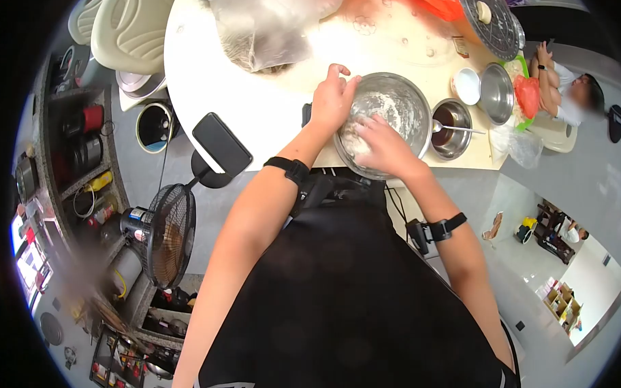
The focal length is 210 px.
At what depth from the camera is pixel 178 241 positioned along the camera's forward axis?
1.763ft

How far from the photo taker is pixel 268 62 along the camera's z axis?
0.978 ft

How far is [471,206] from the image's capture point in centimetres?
158.3

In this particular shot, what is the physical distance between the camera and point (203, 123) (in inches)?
17.26

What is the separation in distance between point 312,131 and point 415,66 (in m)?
0.381

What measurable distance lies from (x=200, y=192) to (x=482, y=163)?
1.636 m

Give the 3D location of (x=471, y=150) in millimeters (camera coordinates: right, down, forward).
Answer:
(558, -158, 559)

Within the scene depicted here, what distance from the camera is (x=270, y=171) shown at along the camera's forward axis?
0.298 m

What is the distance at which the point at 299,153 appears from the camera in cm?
32.3

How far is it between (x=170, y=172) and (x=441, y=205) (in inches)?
61.91

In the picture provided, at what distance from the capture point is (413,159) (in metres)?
0.349

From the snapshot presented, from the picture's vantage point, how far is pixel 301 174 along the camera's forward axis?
311 mm

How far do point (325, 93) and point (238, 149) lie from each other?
249 mm

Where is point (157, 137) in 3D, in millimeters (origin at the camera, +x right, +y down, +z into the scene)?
(-942, -345, 991)

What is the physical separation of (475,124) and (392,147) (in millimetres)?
444

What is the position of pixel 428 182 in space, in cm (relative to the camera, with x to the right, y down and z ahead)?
(21.4, -2.2, 33.6)

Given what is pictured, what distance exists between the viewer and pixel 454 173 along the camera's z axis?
1412 millimetres
